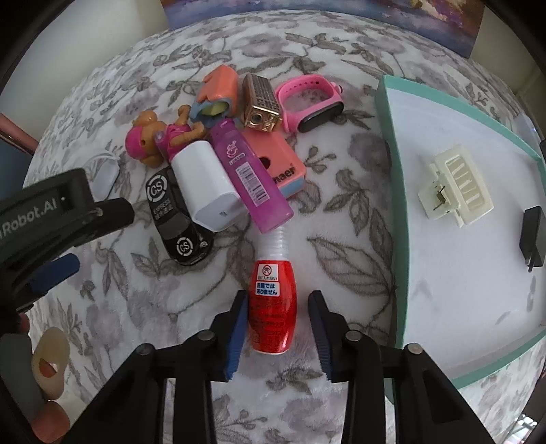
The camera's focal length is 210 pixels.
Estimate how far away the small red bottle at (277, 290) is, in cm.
11.4
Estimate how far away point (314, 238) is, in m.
0.130
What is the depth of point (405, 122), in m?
0.132
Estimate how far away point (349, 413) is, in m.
0.044
